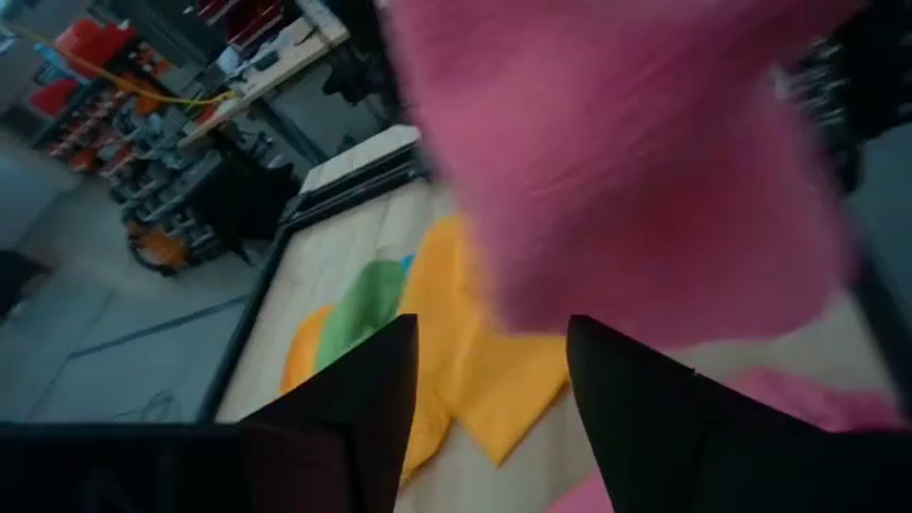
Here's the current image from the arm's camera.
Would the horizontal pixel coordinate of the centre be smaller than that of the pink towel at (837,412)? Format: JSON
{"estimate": "yes"}
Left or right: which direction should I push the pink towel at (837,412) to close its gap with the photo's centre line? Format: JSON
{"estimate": "left"}
